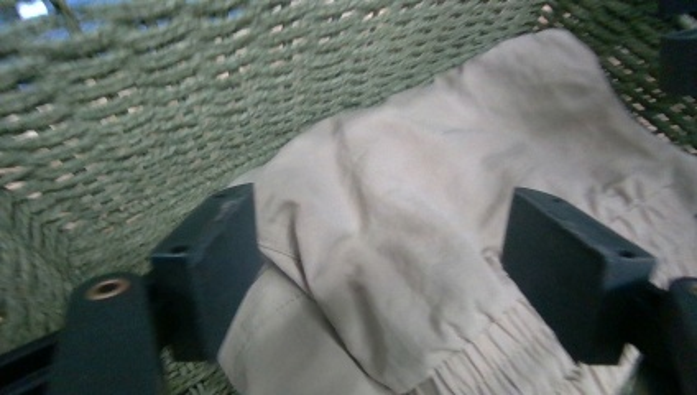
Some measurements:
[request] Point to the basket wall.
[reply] (165, 99)
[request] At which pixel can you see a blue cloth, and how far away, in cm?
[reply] I can't answer that: there isn't a blue cloth in the photo.
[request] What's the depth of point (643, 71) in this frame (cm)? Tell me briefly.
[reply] I'd say 25.7 cm.
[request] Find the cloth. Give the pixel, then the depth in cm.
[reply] (411, 180), 19.5 cm
